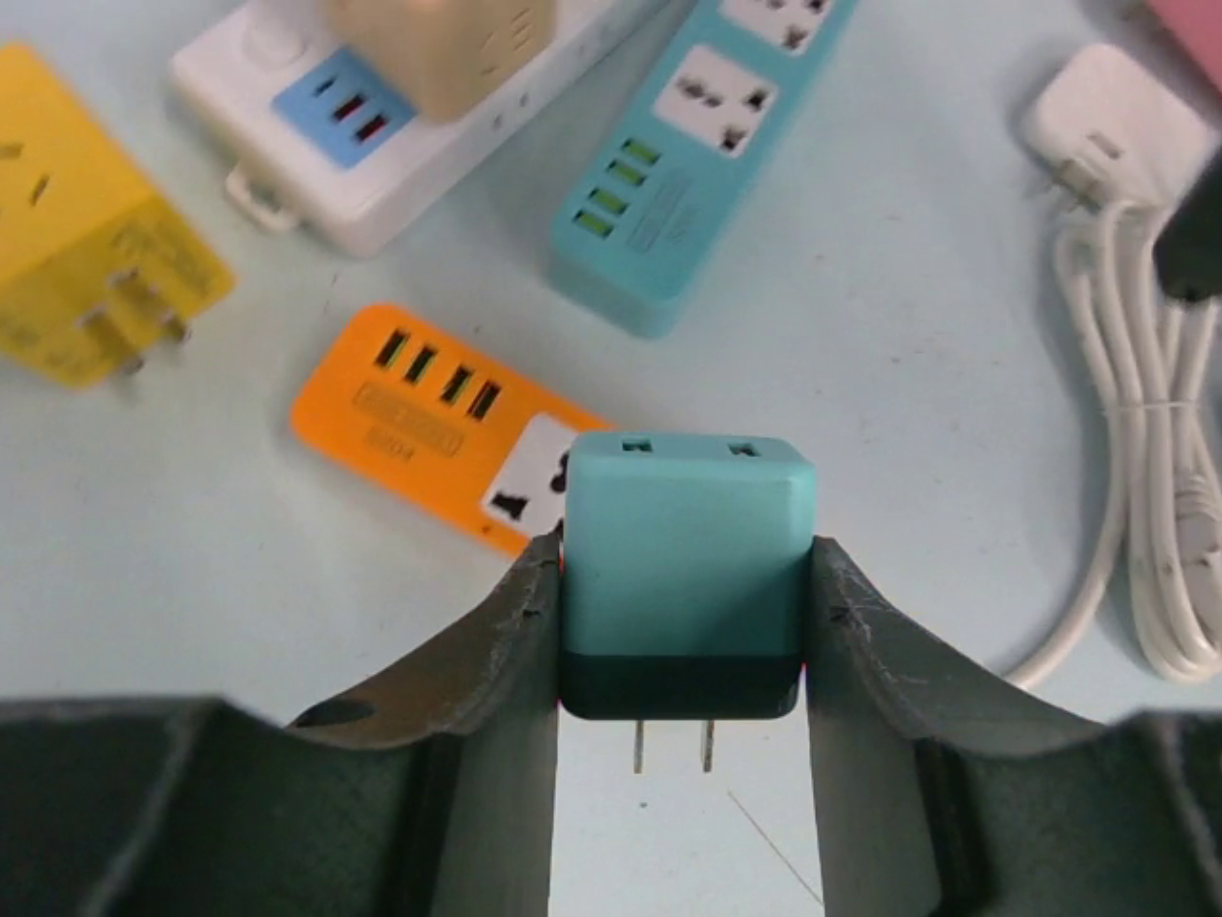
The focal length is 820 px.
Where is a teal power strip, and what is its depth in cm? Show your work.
Location: (652, 201)
Edge pixels: (632, 102), (754, 173)
Apparent size = sqrt((754 - 632)^2 + (173 - 102)^2) = 141 px
True size ≈ 4.7 cm
Distance = focal length * true size / apparent size = 820 * 4.7 / 141 = 27.3 cm
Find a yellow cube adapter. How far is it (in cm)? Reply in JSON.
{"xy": [56, 262], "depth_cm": 20.8}
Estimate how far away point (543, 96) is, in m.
0.291
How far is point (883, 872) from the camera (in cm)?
7.4
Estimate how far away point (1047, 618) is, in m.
0.292
